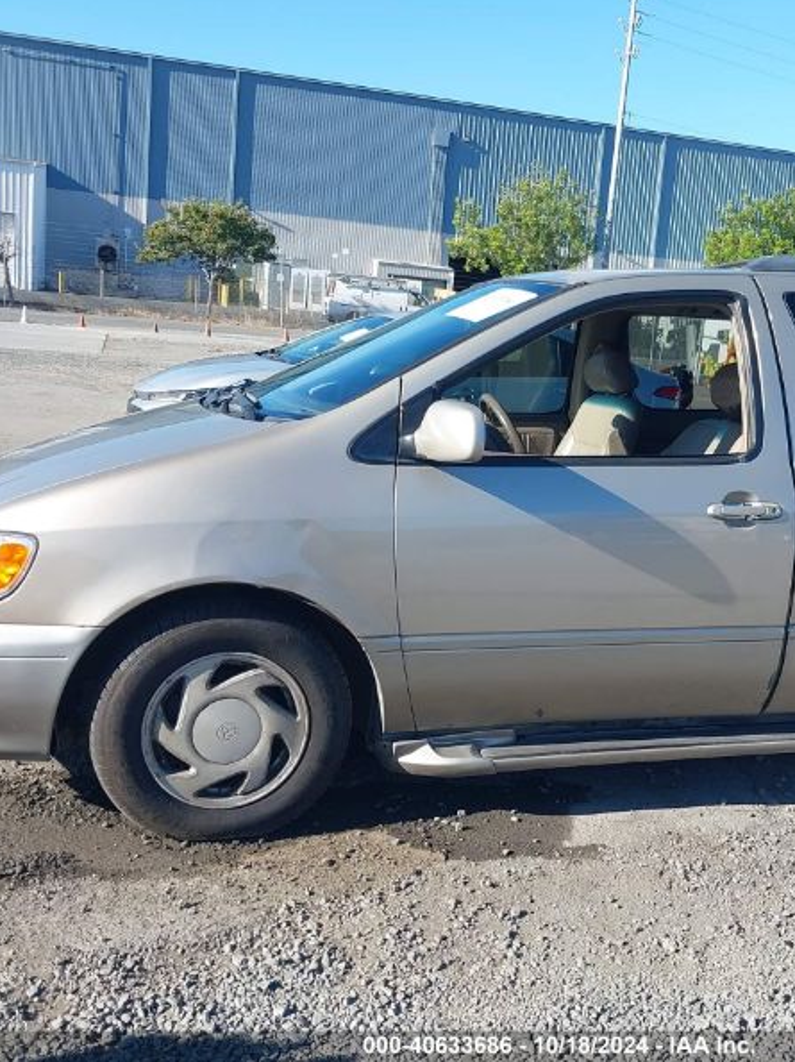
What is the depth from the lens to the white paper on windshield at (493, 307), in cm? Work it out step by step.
Edges: (448, 313), (538, 294)
Actual span across the line of sight: about 32.6 cm
Span in the image = sqrt((538 - 448)^2 + (313 - 294)^2) = 92 px
Focal length: about 1220 px
Distance = focal length * actual span / span in the image = 1220 * 32.6 / 92 = 432.3 cm
